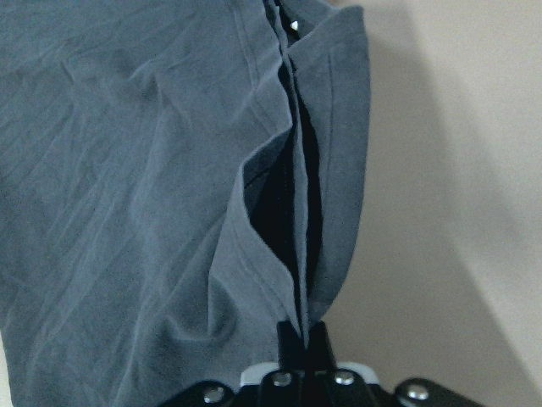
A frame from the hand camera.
How far off is the surface at <124, 79> from whoever took this picture in inches? Return JSON.
=> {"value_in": 11.3}
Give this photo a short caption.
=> Gripper holding blue-grey fabric
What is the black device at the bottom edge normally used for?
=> It is used for gripping and holding objects.
Tell me how far into the scene the fabric seen at <128, 170> sits, measured from the camera. In inches, please. Return JSON.
=> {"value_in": 11.0}
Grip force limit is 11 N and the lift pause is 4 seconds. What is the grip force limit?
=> 11 N
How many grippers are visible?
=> One
Between the surface at <188, 358> and the surface at <24, 204>, which is nearer the lens? Return JSON.
=> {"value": "surface at <188, 358>"}
How much distance separates the camera from the surface at <90, 108> in inches? Return JSON.
=> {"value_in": 11.8}
